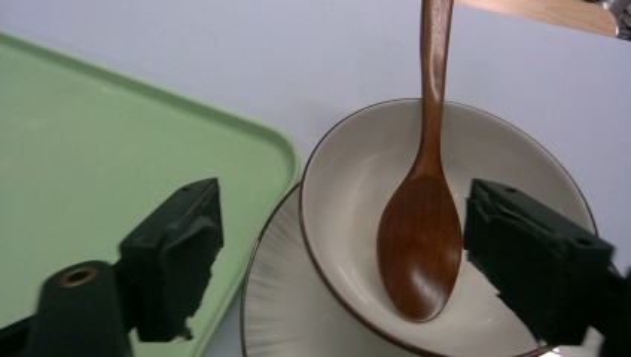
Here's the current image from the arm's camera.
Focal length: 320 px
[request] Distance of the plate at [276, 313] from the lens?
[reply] 6.3 inches
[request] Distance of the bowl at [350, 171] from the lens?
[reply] 6.6 inches
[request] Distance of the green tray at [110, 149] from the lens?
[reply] 9.1 inches
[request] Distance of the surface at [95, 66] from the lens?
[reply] 10.4 inches
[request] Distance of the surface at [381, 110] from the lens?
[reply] 6.3 inches
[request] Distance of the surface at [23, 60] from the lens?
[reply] 11.1 inches
